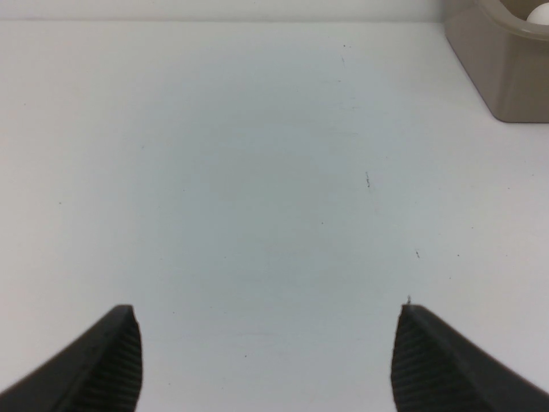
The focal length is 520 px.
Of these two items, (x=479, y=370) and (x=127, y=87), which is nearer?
(x=479, y=370)

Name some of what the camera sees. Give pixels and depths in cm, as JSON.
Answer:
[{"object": "bin", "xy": [540, 80], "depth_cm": 37.6}]

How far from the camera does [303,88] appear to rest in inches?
17.84

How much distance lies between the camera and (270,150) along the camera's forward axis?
386 millimetres

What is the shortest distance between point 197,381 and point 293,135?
0.699 ft

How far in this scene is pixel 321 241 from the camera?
0.320 meters

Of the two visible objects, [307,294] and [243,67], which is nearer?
[307,294]

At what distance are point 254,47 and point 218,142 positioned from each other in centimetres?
15.9

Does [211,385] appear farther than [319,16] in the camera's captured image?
No

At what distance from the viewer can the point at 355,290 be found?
0.961ft

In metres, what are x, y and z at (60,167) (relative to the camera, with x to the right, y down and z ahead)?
(-0.151, -0.027, 0.361)

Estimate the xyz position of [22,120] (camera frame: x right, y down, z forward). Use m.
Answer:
(-0.197, -0.067, 0.401)

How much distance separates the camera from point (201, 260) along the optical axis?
0.304m

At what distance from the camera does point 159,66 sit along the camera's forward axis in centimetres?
47.3

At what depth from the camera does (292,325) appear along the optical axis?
27.4cm

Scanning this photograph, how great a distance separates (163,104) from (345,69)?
0.171 metres

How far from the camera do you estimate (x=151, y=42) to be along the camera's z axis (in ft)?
1.654
